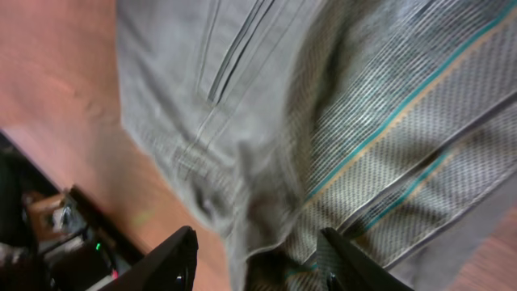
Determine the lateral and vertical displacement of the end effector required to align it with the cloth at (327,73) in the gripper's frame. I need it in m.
Move the gripper 0.038 m right and 0.047 m up.

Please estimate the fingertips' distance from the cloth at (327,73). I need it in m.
I estimate 0.094 m.

